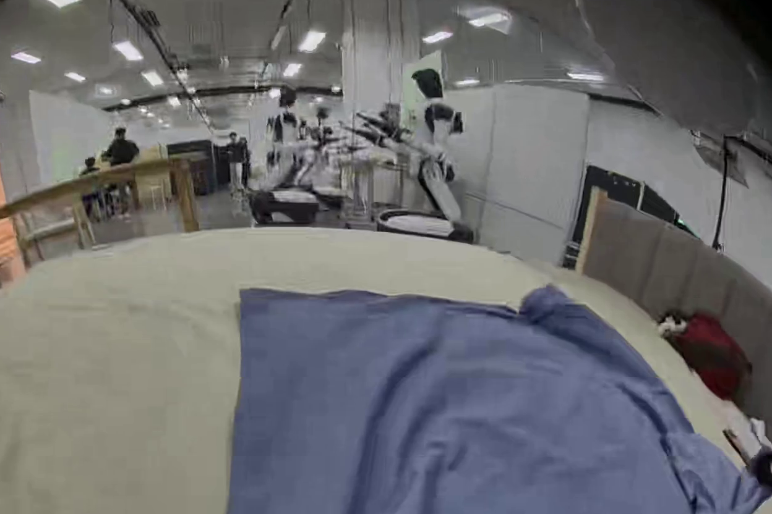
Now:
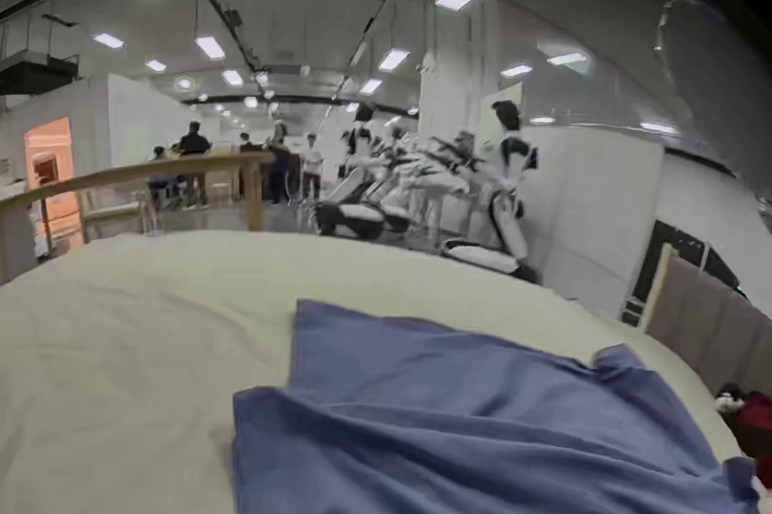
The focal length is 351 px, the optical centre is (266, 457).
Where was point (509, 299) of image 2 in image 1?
[441, 262]
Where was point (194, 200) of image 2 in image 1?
[128, 207]
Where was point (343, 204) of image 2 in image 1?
[275, 191]
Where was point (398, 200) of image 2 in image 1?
[329, 179]
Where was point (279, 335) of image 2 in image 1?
[230, 325]
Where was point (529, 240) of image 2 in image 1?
[462, 201]
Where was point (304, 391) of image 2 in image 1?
[258, 373]
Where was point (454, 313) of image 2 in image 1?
[387, 282]
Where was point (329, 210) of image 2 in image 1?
[262, 199]
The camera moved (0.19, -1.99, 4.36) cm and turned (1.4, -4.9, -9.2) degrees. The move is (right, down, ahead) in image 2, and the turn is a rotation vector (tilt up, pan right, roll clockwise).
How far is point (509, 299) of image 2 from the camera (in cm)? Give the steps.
Same point in image 1: (441, 262)
Lens distortion: too large to triangulate
Depth: about 57.0 cm
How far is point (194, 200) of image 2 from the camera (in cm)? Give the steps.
Same point in image 1: (128, 207)
Lens distortion: too large to triangulate
Depth: about 497.2 cm
